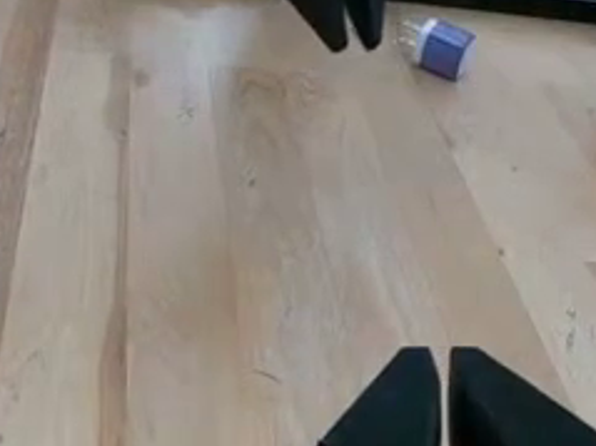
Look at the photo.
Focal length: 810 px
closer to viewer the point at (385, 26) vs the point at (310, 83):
the point at (310, 83)
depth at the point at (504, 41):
62.7 cm
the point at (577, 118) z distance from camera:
54.6 cm
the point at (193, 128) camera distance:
45.8 cm
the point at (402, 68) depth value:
55.9 cm
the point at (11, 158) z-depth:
41.1 cm
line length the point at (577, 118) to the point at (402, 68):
12.5 cm
